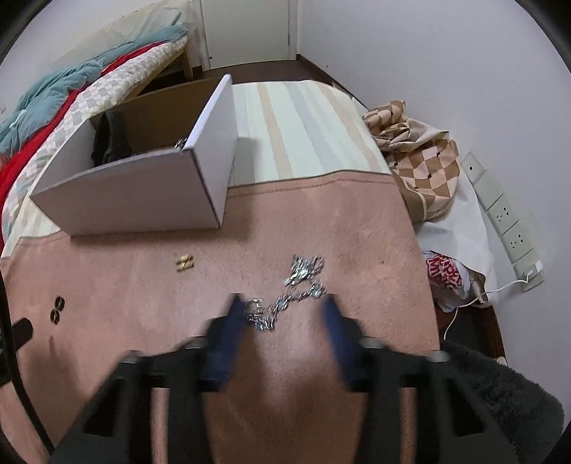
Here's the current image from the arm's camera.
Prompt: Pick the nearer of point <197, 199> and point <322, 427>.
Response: point <322, 427>

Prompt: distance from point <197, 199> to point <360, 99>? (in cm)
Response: approx. 128.9 centimetres

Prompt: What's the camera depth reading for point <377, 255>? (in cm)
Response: approx. 14.6 centimetres

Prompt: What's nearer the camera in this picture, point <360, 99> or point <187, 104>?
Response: point <187, 104>

